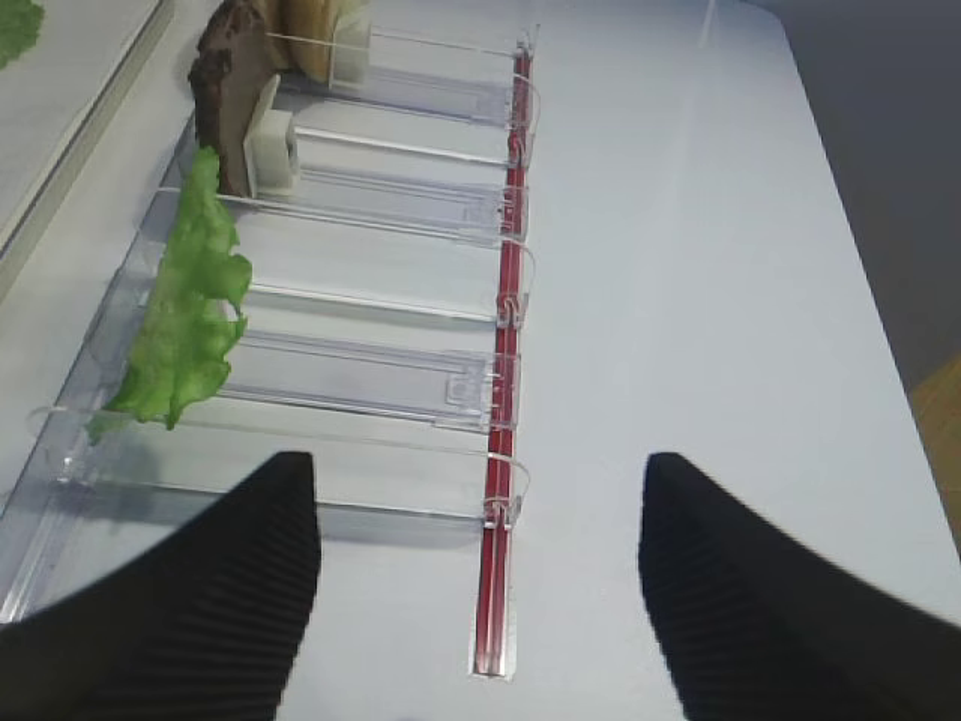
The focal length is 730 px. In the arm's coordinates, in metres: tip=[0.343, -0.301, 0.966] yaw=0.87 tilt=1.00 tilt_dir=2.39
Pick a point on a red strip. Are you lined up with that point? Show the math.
Red strip: pixel (496, 547)
Spot straight below the gripper: (441, 685)
Error right in the picture ≈ 0.020 m
Error up in the picture ≈ 0.051 m
Picture right, in the arm's axes = (cos(yaw), sin(yaw)) = (cos(0.87), sin(0.87)) = (0.645, 0.764)
Picture up, in the arm's axes = (-sin(yaw), cos(yaw)) = (-0.764, 0.645)
Move = error right × picture right + error up × picture up = 0.020 × (0.645, 0.764) + 0.051 × (-0.764, 0.645) = (-0.026, 0.048) m
Goal = tip + move = (0.343, -0.301) + (-0.026, 0.048) = (0.317, -0.253) m
Distance to move = √((-0.026)² + 0.048²) = 0.055 m
Lined up (within 0.02 m)? 0.055 ≥ 0.02, so no
